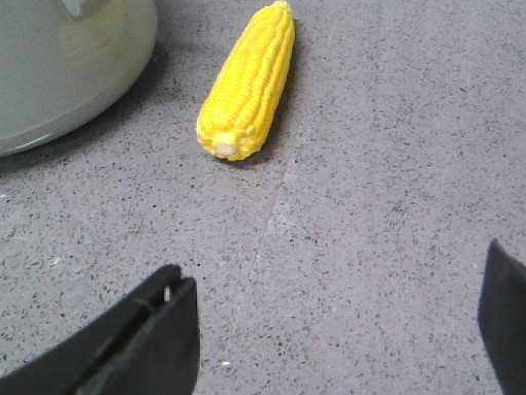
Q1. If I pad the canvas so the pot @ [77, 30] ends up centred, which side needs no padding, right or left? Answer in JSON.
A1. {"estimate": "right"}

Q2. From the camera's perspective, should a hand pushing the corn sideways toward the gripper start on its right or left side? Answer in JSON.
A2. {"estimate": "left"}

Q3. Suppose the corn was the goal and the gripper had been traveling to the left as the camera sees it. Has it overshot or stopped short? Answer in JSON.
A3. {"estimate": "stopped short"}

